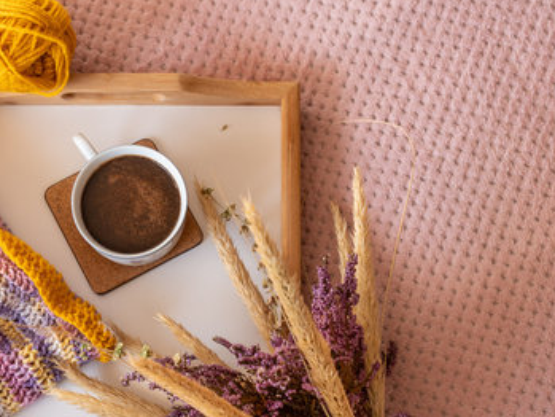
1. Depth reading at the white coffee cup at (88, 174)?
about 31.9 inches
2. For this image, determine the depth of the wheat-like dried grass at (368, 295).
about 29.9 inches
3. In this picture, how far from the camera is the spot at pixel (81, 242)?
about 32.7 inches
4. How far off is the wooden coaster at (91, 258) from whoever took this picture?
about 32.7 inches
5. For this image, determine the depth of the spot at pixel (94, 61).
about 35.2 inches
